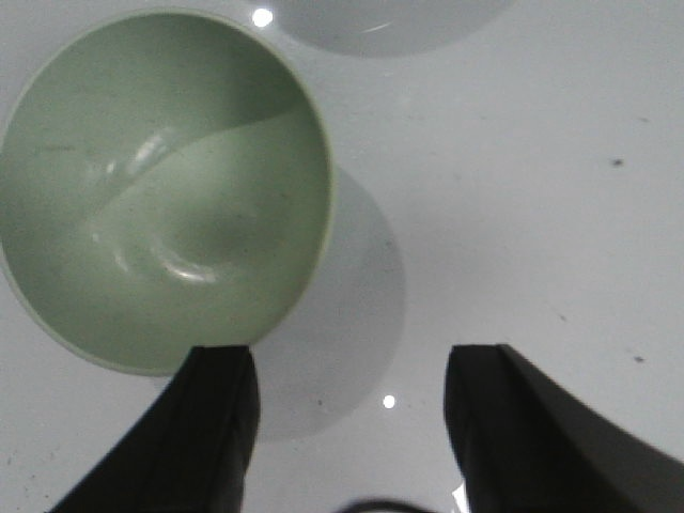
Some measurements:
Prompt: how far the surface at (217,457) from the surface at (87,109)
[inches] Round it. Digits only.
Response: 8

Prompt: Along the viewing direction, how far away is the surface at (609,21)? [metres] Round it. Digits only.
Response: 0.24

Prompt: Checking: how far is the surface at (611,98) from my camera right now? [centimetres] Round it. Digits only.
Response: 23

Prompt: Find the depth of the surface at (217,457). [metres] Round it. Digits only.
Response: 0.08

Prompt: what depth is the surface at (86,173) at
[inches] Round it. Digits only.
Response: 10

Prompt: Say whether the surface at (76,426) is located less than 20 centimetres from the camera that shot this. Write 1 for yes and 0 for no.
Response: 0

